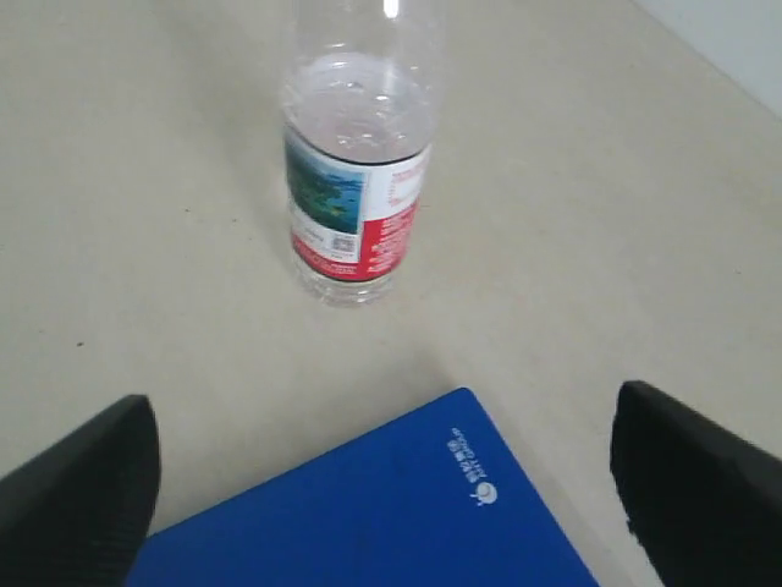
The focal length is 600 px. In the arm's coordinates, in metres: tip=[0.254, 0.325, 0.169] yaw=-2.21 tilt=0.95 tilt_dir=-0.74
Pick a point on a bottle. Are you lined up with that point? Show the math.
Bottle: pixel (362, 88)
Where the gripper would land, going straight down: (319, 558)
Error right in the picture ≈ -0.006 m (as if seen from straight overhead; perspective puts the point's pixel right of the landing spot)
Error up in the picture ≈ 0.132 m
Picture right, in the arm's axes = (cos(yaw), sin(yaw)) = (cos(-2.21), sin(-2.21)) = (-0.597, -0.803)
Picture up, in the arm's axes = (-sin(yaw), cos(yaw)) = (0.803, -0.597)
Move = error right × picture right + error up × picture up = -0.006 × (-0.597, -0.803) + 0.132 × (0.803, -0.597) = (0.110, -0.074) m
Target = tip + move = (0.254, 0.325) + (0.110, -0.074) = (0.364, 0.251) m
Distance to move = √(0.110² + (-0.074)²) = 0.133 m
Lined up (within 0.02 m)? 0.133 ≥ 0.02, so no
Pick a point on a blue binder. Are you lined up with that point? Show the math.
Blue binder: pixel (422, 502)
Where the gripper would land, going straight down: (319, 558)
Error right in the picture ≈ 0.044 m
Error up in the picture ≈ 0.024 m
Picture right, in the arm's axes = (cos(yaw), sin(yaw)) = (cos(-2.21), sin(-2.21)) = (-0.597, -0.803)
Picture up, in the arm's axes = (-sin(yaw), cos(yaw)) = (0.803, -0.597)
Move = error right × picture right + error up × picture up = 0.044 × (-0.597, -0.803) + 0.024 × (0.803, -0.597) = (-0.007, -0.050) m
Target = tip + move = (0.254, 0.325) + (-0.007, -0.050) = (0.247, 0.275) m
Distance to move = √((-0.007)² + (-0.050)²) = 0.050 m
Lined up (within 0.02 m)? 0.050 ≥ 0.02, so no
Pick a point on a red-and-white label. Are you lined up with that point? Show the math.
Red-and-white label: pixel (351, 208)
Where the gripper would land, going straight down: (319, 558)
Error right in the picture ≈ -0.003 m
Error up in the picture ≈ 0.116 m
Picture right, in the arm's axes = (cos(yaw), sin(yaw)) = (cos(-2.21), sin(-2.21)) = (-0.597, -0.803)
Picture up, in the arm's axes = (-sin(yaw), cos(yaw)) = (0.803, -0.597)
Move = error right × picture right + error up × picture up = -0.003 × (-0.597, -0.803) + 0.116 × (0.803, -0.597) = (0.095, -0.067) m
Target = tip + move = (0.254, 0.325) + (0.095, -0.067) = (0.349, 0.258) m
Distance to move = √(0.095² + (-0.067)²) = 0.116 m
Lined up (within 0.02 m)? 0.116 ≥ 0.02, so no
